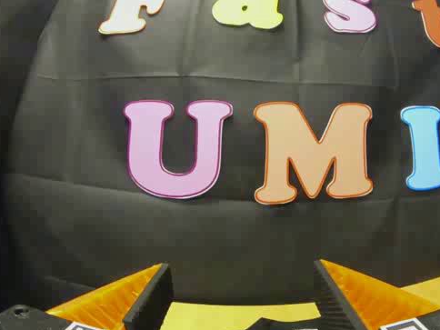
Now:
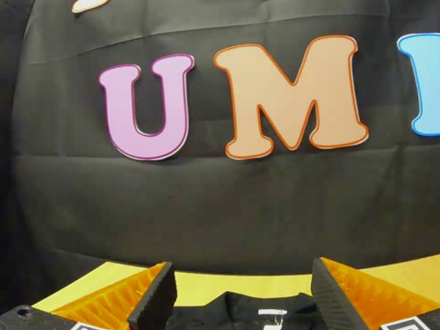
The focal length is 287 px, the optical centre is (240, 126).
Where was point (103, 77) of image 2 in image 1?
[129, 109]
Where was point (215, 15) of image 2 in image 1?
[253, 68]
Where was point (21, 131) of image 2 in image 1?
[20, 147]
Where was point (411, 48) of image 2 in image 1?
[411, 118]
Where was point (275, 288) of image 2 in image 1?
[295, 313]
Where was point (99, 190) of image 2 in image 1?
[112, 222]
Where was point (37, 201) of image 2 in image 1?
[31, 225]
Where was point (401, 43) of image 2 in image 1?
[404, 113]
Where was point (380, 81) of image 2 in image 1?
[385, 144]
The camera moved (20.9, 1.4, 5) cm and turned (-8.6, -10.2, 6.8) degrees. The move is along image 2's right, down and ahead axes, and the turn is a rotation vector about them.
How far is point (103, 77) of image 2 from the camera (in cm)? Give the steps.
Match in image 1: (129, 109)
Lens distortion: too large to triangulate
Estimated depth ~ 75.4 cm
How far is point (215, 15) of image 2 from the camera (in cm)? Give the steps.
Match in image 1: (253, 68)
Lens distortion: too large to triangulate
Estimated depth ~ 69.1 cm
